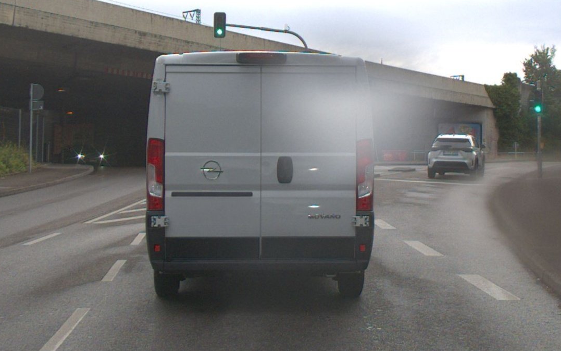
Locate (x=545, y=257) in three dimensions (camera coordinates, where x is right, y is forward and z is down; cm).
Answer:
(315, 1007, 93)

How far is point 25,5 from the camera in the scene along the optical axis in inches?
1370

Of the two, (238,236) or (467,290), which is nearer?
(238,236)

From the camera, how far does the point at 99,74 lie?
4261 cm

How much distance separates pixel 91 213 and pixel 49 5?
21193 mm

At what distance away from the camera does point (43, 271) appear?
9.57m

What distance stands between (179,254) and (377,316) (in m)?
1.76

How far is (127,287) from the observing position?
760 cm

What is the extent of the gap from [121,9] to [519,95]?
147 feet

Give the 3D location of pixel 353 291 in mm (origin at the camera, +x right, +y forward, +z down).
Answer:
(632, 7319, 952)

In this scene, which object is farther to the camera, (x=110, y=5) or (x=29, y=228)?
(x=110, y=5)

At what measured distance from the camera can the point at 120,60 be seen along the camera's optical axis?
4242 cm

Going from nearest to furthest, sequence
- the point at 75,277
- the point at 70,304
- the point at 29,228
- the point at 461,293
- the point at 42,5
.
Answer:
the point at 70,304, the point at 461,293, the point at 75,277, the point at 29,228, the point at 42,5

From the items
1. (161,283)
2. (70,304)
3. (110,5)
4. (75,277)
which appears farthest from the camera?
(110,5)

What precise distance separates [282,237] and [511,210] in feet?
31.7

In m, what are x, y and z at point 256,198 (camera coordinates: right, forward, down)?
(-0.21, 7.26, 0.19)

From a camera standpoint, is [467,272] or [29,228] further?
[29,228]

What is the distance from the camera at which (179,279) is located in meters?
7.27

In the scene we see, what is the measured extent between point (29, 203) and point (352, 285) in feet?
45.7

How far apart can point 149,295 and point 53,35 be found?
32393 mm

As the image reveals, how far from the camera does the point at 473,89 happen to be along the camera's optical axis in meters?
68.9

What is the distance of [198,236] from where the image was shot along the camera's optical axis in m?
7.25

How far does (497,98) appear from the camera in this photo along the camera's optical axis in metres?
72.3
